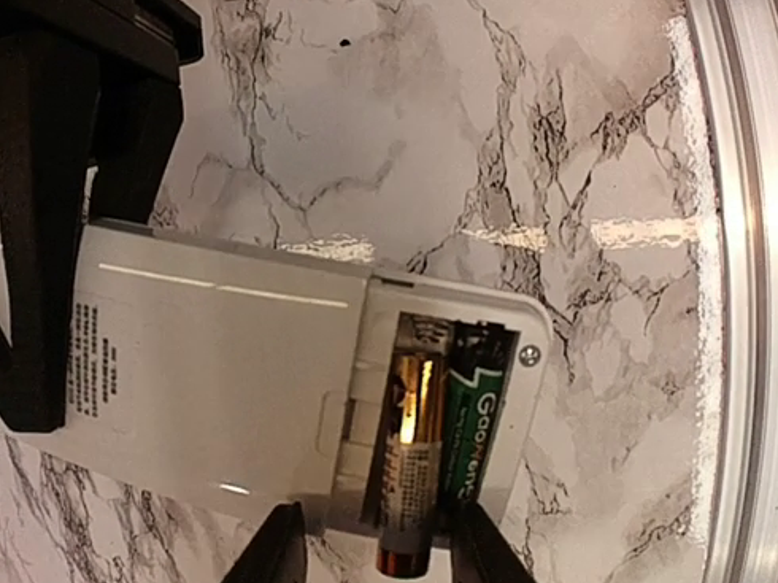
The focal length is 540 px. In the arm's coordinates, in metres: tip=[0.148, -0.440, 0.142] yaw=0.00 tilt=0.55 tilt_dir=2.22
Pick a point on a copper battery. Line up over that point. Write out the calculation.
Copper battery: at (413, 440)
Spot straight below the gripper: (377, 528)
Error right in the image ≈ 0.007 m
Error up in the image ≈ 0.019 m
Image right, in the arm's axes = (cos(yaw), sin(yaw)) = (cos(0.00), sin(0.00)) = (1.000, 0.000)
Image up, in the arm's axes = (-sin(yaw), cos(yaw)) = (0.000, 1.000)
Move = error right × image right + error up × image up = 0.007 × (1.000, 0.000) + 0.019 × (0.000, 1.000) = (0.007, 0.019) m
New position = tip + move = (0.148, -0.440) + (0.007, 0.019) = (0.155, -0.421) m
Length of the move = √(0.007² + 0.019²) = 0.02025 m
Lined up already (within 0.02 m)? 0.02025 ≥ 0.02, so no
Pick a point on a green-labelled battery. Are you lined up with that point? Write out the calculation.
Green-labelled battery: at (480, 358)
Spot straight below the gripper: (377, 528)
Error right in the image ≈ 0.018 m
Error up in the image ≈ 0.033 m
Image right, in the arm's axes = (cos(yaw), sin(yaw)) = (cos(0.00), sin(0.00)) = (1.000, 0.000)
Image up, in the arm's axes = (-sin(yaw), cos(yaw)) = (0.000, 1.000)
Move = error right × image right + error up × image up = 0.018 × (1.000, 0.000) + 0.033 × (0.000, 1.000) = (0.018, 0.033) m
New position = tip + move = (0.148, -0.440) + (0.018, 0.033) = (0.166, -0.407) m
Length of the move = √(0.018² + 0.033²) = 0.038 m
Lined up (within 0.02 m)? 0.038 ≥ 0.02, so no
